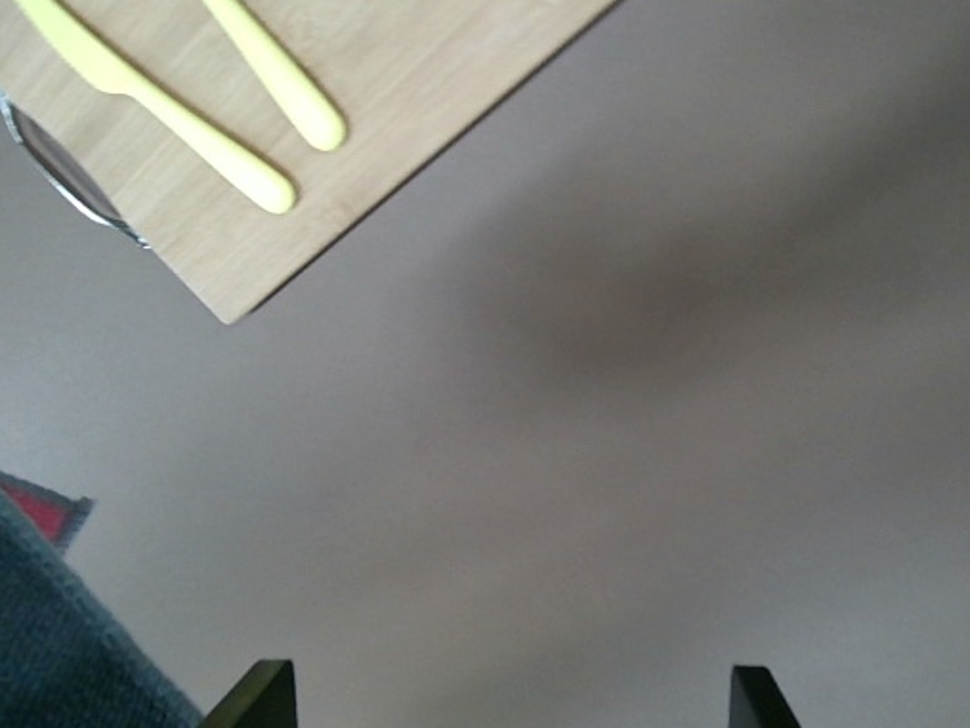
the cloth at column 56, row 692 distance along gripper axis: 3.4 centimeters
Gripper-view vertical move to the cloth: down
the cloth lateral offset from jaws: 12.8 centimeters to the left
